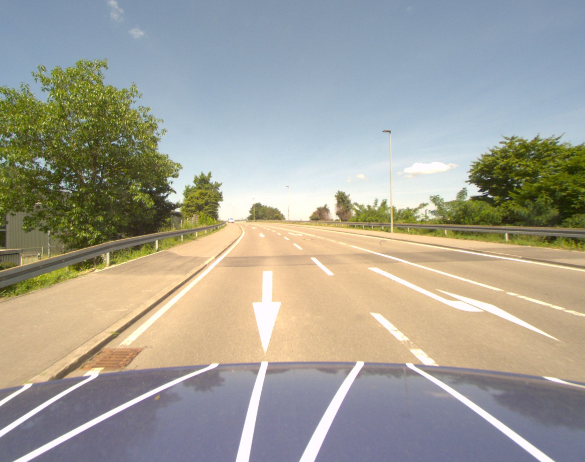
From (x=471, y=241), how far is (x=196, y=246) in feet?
46.8

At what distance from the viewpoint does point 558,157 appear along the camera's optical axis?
14590 mm

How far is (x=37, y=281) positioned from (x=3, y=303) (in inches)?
29.6

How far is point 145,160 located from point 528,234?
19.7 metres

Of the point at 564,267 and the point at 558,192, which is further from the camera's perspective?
the point at 558,192

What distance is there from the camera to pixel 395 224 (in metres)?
26.3

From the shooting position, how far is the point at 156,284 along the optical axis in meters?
6.53

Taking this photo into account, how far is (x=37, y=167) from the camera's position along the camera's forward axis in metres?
12.2

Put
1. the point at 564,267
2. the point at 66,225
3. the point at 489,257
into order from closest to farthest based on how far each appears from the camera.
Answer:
the point at 564,267 < the point at 489,257 < the point at 66,225

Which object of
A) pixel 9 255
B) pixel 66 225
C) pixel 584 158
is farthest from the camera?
pixel 9 255

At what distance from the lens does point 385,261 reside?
34.1ft

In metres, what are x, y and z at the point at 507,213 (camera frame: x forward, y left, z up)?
(14.67, -10.14, 0.89)

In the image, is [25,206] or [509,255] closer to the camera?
[509,255]

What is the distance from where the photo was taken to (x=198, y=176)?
52963 mm

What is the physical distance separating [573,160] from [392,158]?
1001cm

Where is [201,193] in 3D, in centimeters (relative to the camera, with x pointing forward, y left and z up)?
(4629, 1572, 634)

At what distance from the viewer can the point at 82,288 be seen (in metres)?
5.91

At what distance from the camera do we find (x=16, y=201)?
1250 cm

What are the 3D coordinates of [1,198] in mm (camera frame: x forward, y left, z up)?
(12362, 14268, 1582)

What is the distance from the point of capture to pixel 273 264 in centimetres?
1002

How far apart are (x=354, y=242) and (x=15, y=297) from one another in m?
15.4

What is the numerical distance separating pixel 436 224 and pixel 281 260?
12949 mm

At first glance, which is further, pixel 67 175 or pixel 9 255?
pixel 9 255
